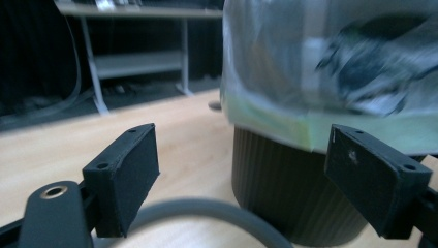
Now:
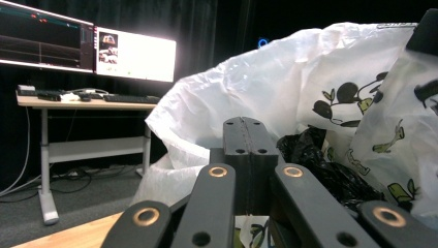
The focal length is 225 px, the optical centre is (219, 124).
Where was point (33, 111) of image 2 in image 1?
[74, 21]
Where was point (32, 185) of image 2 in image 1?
[87, 97]
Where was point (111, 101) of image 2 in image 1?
[145, 9]
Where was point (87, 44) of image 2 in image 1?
out of view
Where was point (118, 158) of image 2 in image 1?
[158, 74]
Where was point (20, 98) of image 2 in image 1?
[60, 6]
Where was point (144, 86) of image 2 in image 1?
out of view
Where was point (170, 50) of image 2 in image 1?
out of view
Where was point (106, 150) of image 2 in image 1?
[147, 64]
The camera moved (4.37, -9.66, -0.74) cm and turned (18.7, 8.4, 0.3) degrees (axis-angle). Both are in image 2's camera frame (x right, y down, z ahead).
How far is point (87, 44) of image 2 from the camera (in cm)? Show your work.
Same point in image 1: out of view, so can't triangulate
Estimated depth ≈ 156.3 cm
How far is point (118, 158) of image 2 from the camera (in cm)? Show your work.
Same point in image 1: (158, 74)
Lens distortion: small
Corrected for the turn = (158, 74) rotated by (-18.7, -8.4, -0.3) degrees = (122, 148)
Disparity in y = 148 - 158 = -10 px
Pixels from centre = 148 - 124 = 24 px
Depth = (focal length * move down - pixels from centre * move ahead) / disparity = (225 * (-9.66) - 24 * (-0.74)) / (-10) = (-2173.5 - (-17.76)) / (-10) = -2155.74 / (-10) = 215.6 cm
